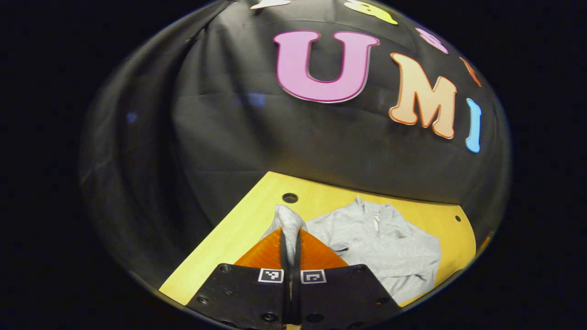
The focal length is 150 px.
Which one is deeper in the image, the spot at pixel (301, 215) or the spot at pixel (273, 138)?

the spot at pixel (273, 138)

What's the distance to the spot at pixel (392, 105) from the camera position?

0.358 meters

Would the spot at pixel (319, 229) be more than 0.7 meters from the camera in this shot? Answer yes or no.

no

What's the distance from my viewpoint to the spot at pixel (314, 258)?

0.083 meters

